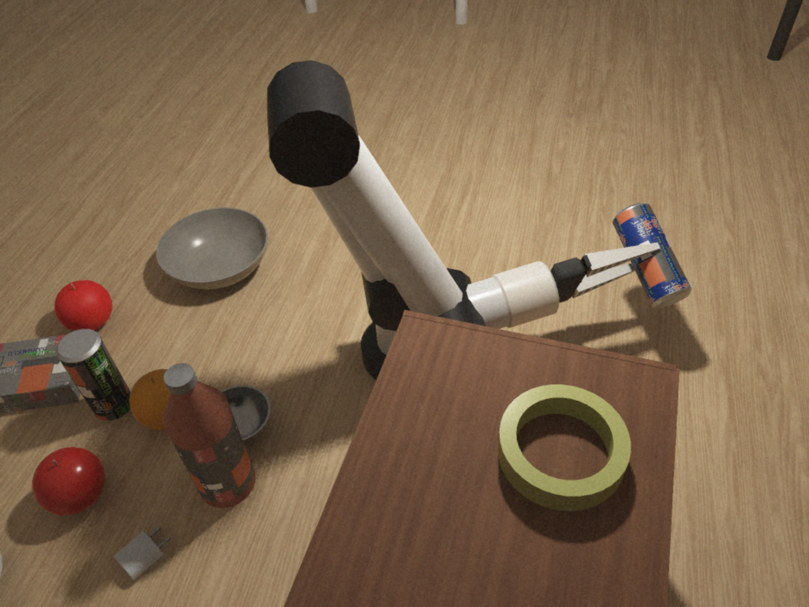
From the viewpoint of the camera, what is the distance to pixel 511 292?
0.863 meters

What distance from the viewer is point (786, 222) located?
1148 mm

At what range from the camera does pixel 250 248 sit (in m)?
1.138

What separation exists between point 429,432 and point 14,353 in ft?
2.232

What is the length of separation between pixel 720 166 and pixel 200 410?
1.011 m

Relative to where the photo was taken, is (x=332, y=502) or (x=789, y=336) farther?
(x=789, y=336)

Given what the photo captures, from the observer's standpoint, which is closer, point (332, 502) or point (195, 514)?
point (332, 502)

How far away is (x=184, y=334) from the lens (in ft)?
3.385

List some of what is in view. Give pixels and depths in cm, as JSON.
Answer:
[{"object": "bowl", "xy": [212, 248], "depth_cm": 115.1}]

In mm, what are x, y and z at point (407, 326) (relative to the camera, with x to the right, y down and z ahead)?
(3, 22, 670)

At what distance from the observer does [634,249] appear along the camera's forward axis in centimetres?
88.0

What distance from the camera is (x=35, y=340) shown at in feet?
3.229

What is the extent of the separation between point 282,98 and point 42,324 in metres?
0.626

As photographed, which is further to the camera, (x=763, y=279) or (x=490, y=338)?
(x=763, y=279)

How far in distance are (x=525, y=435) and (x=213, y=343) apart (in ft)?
1.900

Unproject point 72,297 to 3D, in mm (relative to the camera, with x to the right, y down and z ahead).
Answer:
(-474, -9, 994)

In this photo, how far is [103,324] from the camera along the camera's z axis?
1.051 m

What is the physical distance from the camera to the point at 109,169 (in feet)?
4.332
